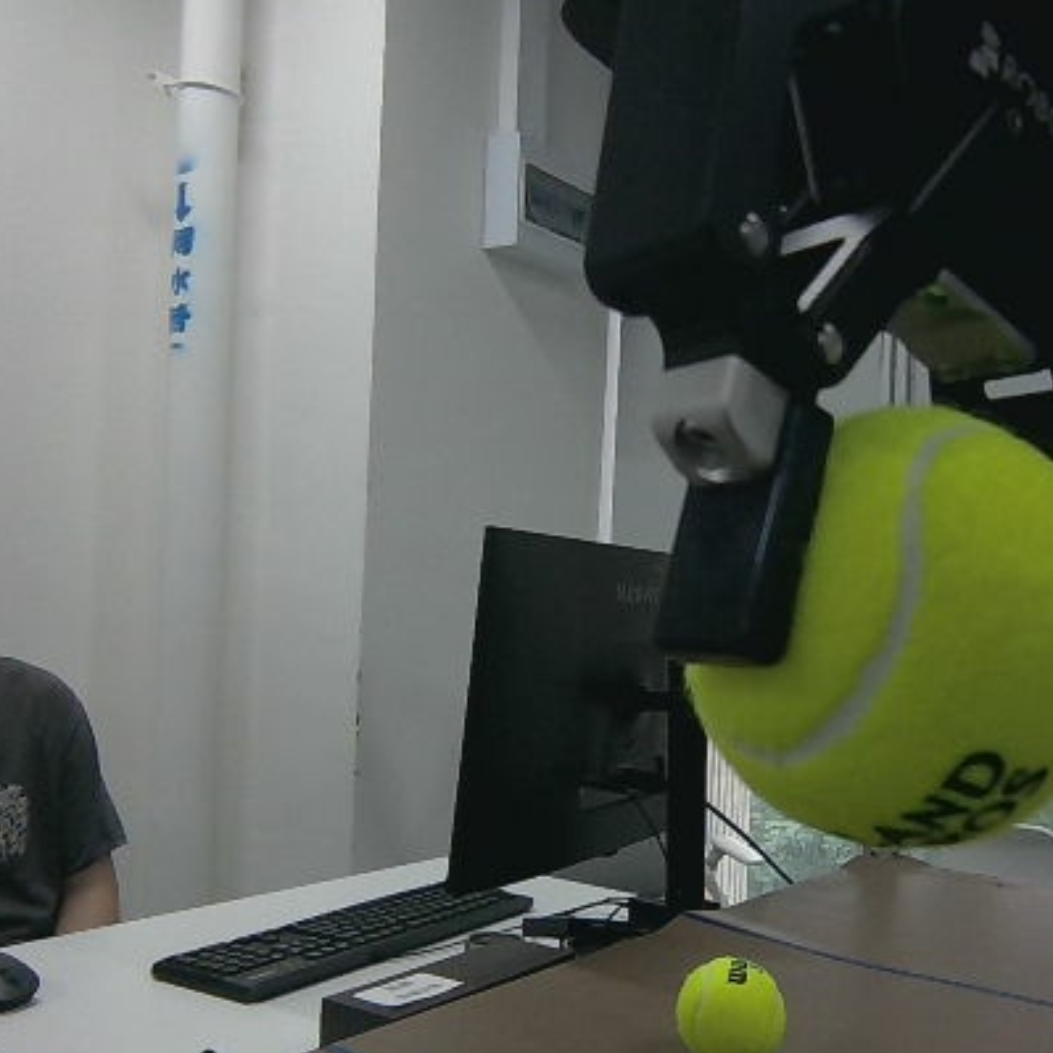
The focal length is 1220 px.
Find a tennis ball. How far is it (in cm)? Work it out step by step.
Position in the image: (946, 684)
Endpoints: (818, 827), (1047, 457)
Size in pixels = sqrt((1047 - 818)^2 + (827 - 457)^2) = 435 px
True size: about 6.8 cm
Depth = focal length * true size / size in pixels = 1220 * 6.8 / 435 = 19.1 cm
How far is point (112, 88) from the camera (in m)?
2.470
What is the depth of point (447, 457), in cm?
255.4
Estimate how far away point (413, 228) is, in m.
2.460
